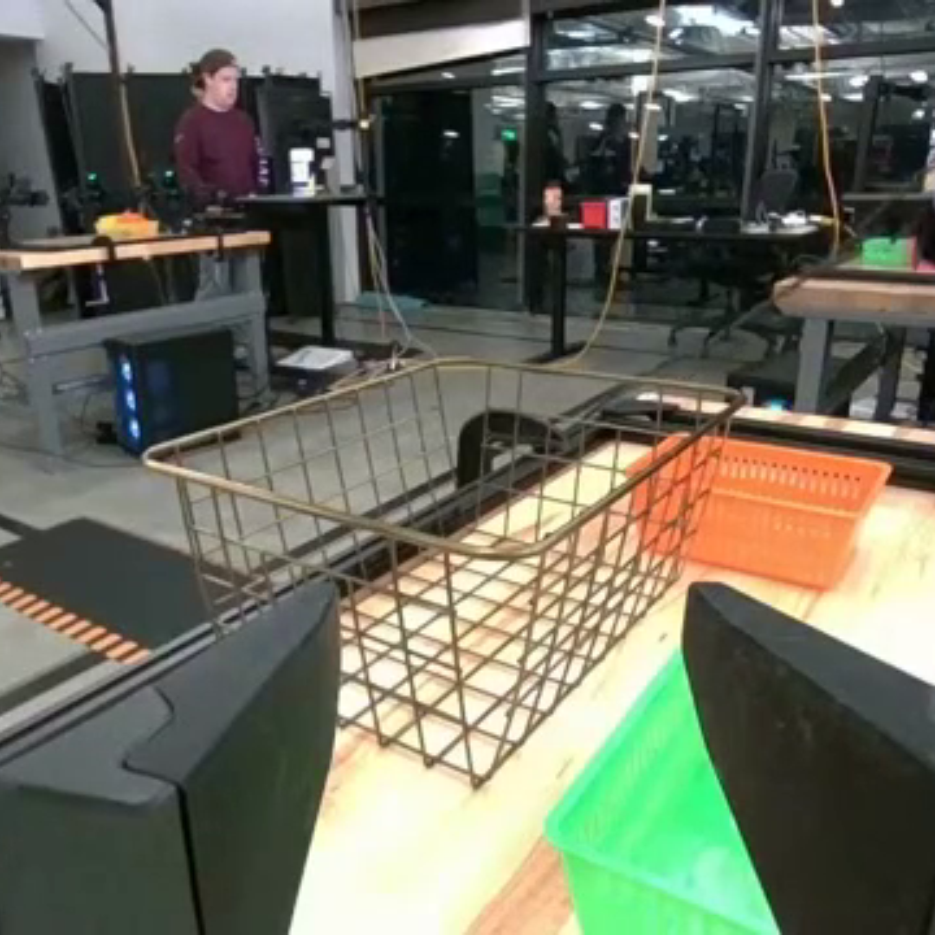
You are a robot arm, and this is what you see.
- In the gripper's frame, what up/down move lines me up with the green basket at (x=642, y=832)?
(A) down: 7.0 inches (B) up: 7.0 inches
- A
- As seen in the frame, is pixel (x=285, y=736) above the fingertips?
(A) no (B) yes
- A
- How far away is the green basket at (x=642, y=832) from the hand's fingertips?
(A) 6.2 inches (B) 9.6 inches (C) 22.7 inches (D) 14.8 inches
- B
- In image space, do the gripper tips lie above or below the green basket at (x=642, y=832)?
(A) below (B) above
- B
